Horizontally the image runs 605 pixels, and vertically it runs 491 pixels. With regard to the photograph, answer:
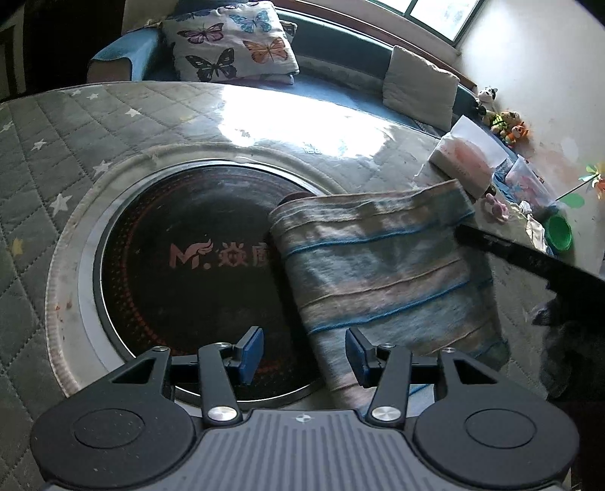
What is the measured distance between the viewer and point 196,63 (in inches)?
37.13

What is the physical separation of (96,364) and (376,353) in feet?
0.56

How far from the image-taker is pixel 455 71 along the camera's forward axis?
1824 millimetres

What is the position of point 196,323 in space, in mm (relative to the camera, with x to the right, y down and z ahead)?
(-75, 42, 181)

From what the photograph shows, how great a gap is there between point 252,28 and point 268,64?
233mm

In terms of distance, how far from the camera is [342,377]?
0.570 feet

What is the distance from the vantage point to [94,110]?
26.2 centimetres

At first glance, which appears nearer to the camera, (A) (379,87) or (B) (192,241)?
(B) (192,241)

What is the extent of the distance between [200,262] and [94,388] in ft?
0.52

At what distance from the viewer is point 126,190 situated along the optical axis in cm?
21.8

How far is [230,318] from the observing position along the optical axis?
19.2cm

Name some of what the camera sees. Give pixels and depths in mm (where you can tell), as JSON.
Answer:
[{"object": "butterfly-print cushion", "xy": [230, 41], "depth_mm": 964}, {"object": "round dark glass plate", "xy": [181, 264]}, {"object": "grey quilted star-print counter", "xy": [76, 159], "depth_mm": 213}]

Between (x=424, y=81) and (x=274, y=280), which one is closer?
(x=274, y=280)

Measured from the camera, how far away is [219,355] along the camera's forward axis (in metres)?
0.09

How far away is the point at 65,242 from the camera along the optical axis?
169 mm

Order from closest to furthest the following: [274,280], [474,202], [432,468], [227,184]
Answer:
[432,468], [274,280], [227,184], [474,202]

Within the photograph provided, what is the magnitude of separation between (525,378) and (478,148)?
400mm

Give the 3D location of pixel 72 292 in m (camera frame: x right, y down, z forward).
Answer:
(-0.173, 0.022, 0.153)
